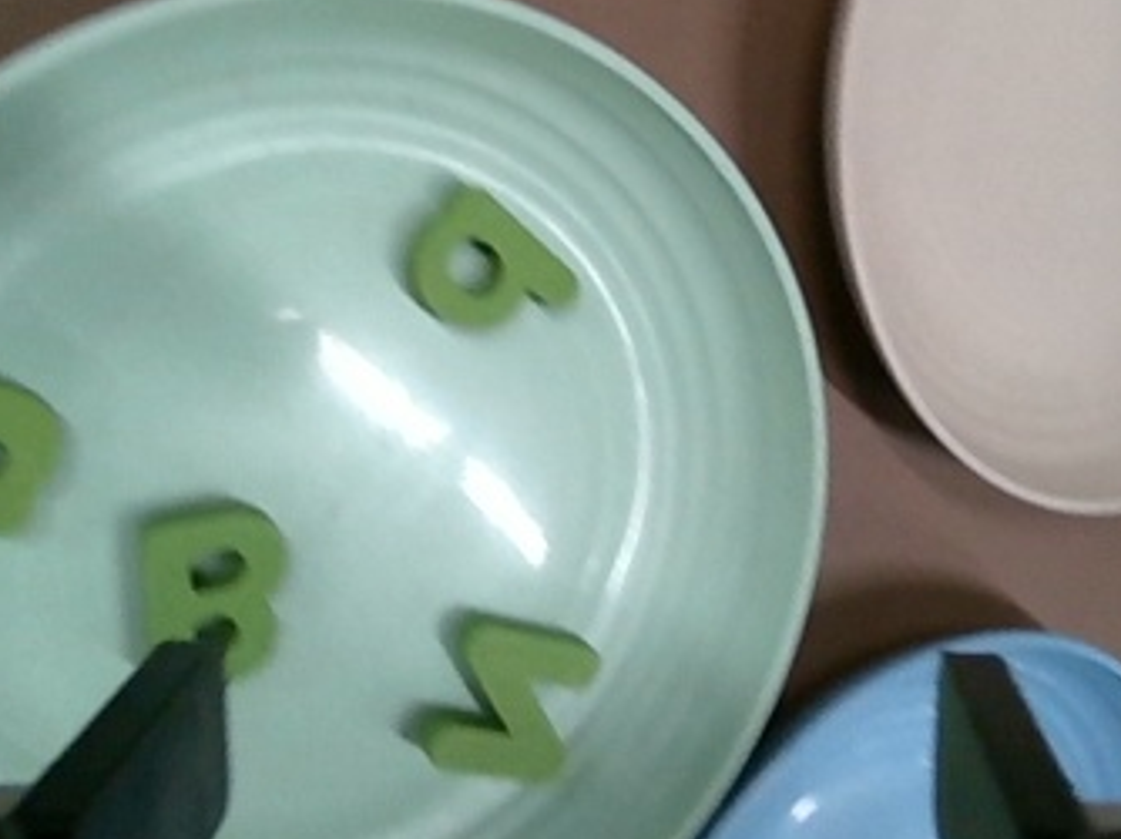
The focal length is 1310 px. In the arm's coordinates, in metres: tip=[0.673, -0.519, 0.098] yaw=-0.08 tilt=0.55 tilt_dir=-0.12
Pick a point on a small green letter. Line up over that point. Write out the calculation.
Small green letter: at (209, 558)
Where the gripper would land: (343, 511)
Error right in the image ~ -0.026 m
Error up in the image ~ -0.003 m
Image right, in the arm's axes = (cos(yaw), sin(yaw)) = (cos(-0.08), sin(-0.08)) = (0.997, -0.080)
Image up, in the arm's axes = (-sin(yaw), cos(yaw)) = (0.080, 0.997)
Move = error right * image right + error up * image up = -0.026 * (0.997, -0.080) + (-0.003) * (0.080, 0.997) = (-0.026, -0.001) m
Goal = tip + move = (0.673, -0.519) + (-0.026, -0.001) = (0.647, -0.520) m
Distance to move = sqrt((-0.026)**2 + (-0.001)**2) = 0.026 m
Lined up to begin with (within 0.02 m)? 0.026 >= 0.02, so no
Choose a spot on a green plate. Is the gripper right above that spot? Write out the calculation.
Green plate: at (159, 229)
Where the gripper would land: (343, 511)
Error right in the image ~ -0.031 m
Error up in the image ~ 0.057 m
Image right, in the arm's axes = (cos(yaw), sin(yaw)) = (cos(-0.08), sin(-0.08)) = (0.997, -0.080)
Image up, in the arm's axes = (-sin(yaw), cos(yaw)) = (0.080, 0.997)
Move = error right * image right + error up * image up = -0.031 * (0.997, -0.080) + 0.057 * (0.080, 0.997) = (-0.026, 0.059) m
Goal = tip + move = (0.673, -0.519) + (-0.026, 0.059) = (0.647, -0.460) m
Distance to move = sqrt((-0.026)**2 + 0.059**2) = 0.064 m
Lined up (within 0.02 m)? 0.064 >= 0.02, so no
